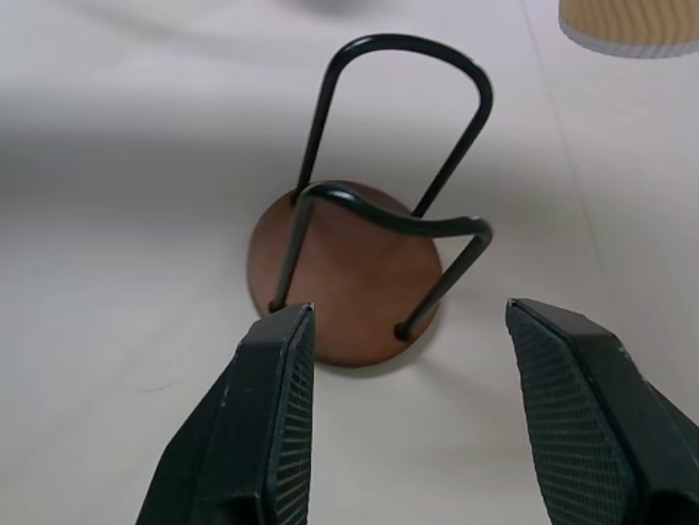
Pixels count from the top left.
Operator: What's the range from the camera to the spot at pixel x=182, y=64 (centimetres)?
Robot: Estimated at 34.1 centimeters.
Operator: Judging from the image, how far is the spot at pixel x=551, y=326 from the spot at pixel x=159, y=51 (centimetres)?
Robot: 32.6 centimeters
Operator: Which is farther away in this picture, the spot at pixel x=208, y=71 or the spot at pixel x=587, y=518?
Robot: That's the spot at pixel x=208, y=71.
Operator: How far back from the spot at pixel x=551, y=326 is the spot at pixel x=51, y=66 along the optical axis (centimetres)?
Robot: Around 23.8 centimeters, I think.
Operator: Tell me the distance from the viewpoint to the spot at pixel x=159, y=51. Use centimetres.
Robot: About 34.2 centimeters from the camera.
Operator: The spot at pixel x=208, y=71 and the spot at pixel x=603, y=359: distance (centimetres)?
Robot: approx 32.0 centimeters
Operator: Give the depth of the spot at pixel x=603, y=359 relative to the camera. Use centimetres.
Robot: Roughly 7.4 centimeters from the viewpoint.
